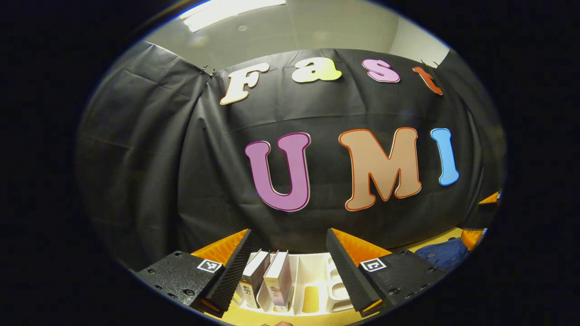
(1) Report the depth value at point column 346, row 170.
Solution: 45.3 cm
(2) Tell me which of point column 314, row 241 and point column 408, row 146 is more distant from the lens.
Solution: point column 314, row 241
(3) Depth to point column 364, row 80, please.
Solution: 47.7 cm
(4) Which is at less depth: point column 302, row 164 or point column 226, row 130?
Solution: point column 302, row 164
